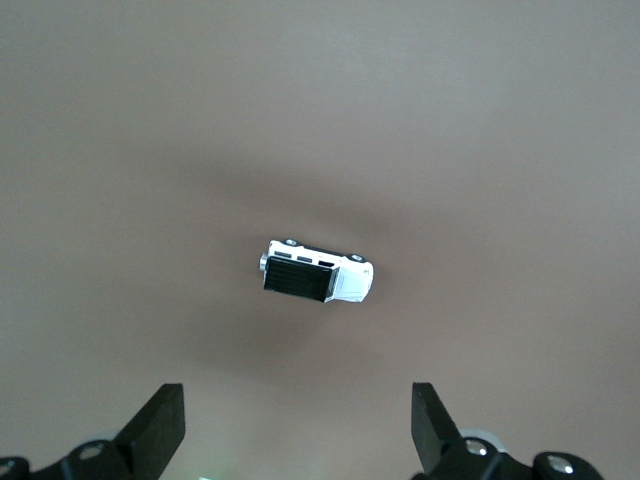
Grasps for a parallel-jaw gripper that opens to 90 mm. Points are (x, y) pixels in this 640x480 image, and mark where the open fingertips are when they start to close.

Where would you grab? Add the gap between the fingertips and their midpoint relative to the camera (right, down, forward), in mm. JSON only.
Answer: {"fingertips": [[314, 303], [323, 235]], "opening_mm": 87, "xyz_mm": [-5, 31, 459]}

